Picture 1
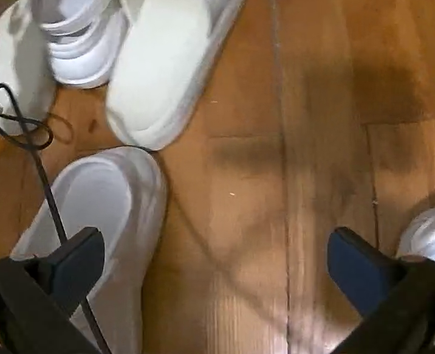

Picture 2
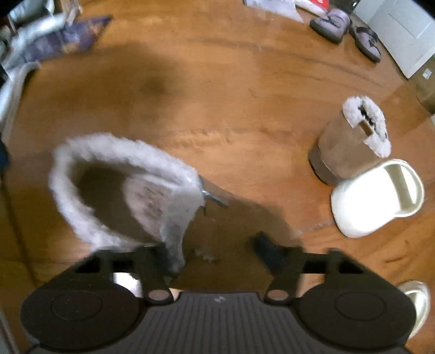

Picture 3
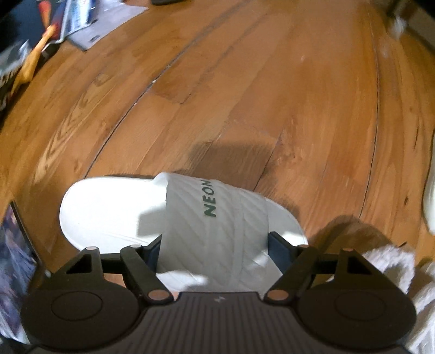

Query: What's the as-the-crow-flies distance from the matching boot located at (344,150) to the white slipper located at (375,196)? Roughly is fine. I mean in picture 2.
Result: 117 mm
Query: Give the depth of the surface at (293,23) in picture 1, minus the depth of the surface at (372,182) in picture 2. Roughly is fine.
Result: 144 mm
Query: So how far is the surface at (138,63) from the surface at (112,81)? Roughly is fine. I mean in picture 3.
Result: 63 mm
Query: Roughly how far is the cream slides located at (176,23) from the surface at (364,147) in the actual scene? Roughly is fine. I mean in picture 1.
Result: 204 mm
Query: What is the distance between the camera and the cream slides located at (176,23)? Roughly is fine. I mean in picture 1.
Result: 406 mm
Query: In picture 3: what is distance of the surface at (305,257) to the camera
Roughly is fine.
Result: 79 mm
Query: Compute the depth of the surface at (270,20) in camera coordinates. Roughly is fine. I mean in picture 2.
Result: 388 mm
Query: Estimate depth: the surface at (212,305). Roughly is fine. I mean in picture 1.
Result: 374 mm
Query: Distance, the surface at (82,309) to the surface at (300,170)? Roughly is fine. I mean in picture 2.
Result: 277 mm
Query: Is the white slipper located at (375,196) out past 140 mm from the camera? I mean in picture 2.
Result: yep
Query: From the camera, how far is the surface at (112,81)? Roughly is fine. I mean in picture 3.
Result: 327 mm
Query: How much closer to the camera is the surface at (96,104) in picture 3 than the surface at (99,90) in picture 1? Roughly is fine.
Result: 132 mm
